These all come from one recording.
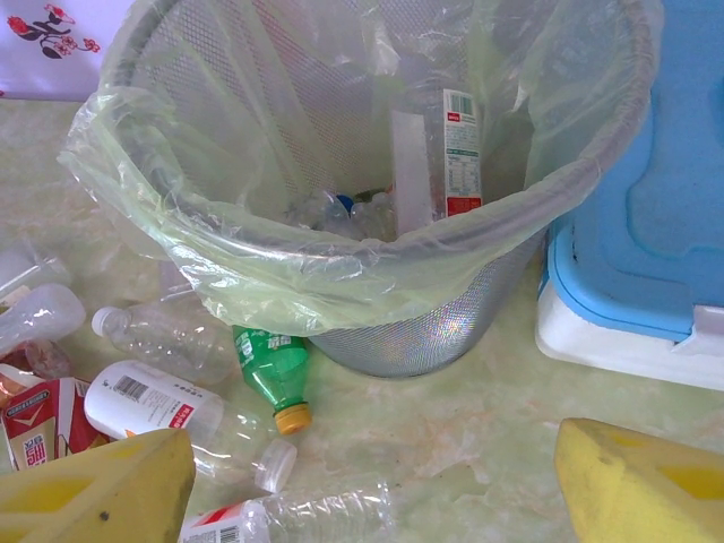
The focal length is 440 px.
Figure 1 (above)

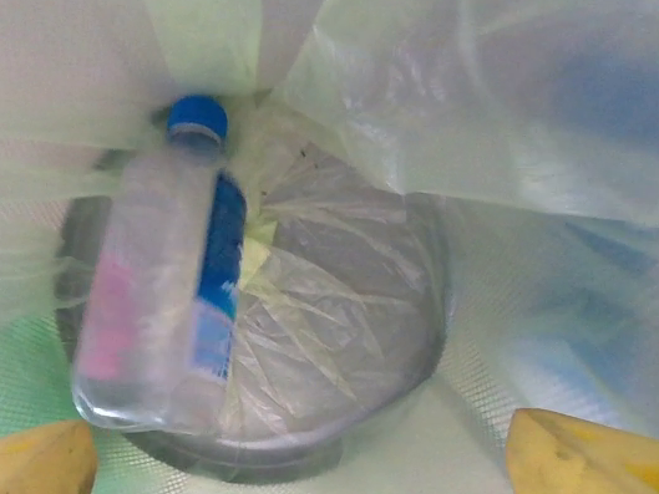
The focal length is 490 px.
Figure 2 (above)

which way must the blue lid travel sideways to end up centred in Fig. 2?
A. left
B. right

B

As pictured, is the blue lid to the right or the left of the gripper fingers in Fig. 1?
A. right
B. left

A

